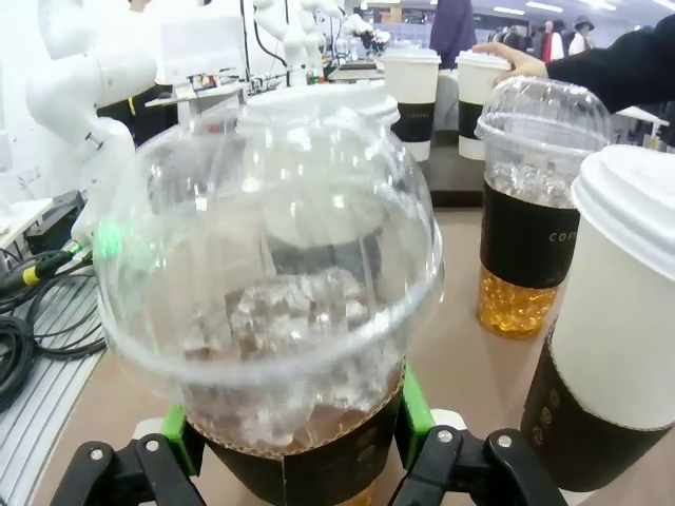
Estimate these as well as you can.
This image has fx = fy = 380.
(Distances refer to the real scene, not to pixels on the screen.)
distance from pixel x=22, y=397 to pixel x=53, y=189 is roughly 285.9 centimeters
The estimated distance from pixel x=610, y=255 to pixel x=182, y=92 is 230.0 centimeters.
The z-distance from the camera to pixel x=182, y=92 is 192.9 centimeters.
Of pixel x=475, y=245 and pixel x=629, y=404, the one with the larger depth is pixel x=475, y=245.
